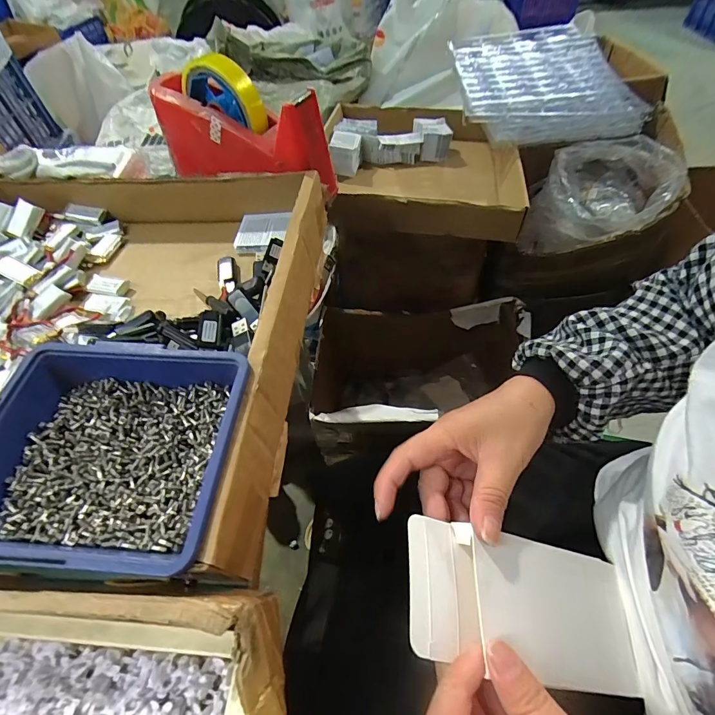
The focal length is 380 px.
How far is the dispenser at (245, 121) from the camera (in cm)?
39.7
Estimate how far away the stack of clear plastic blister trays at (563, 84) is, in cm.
73.5
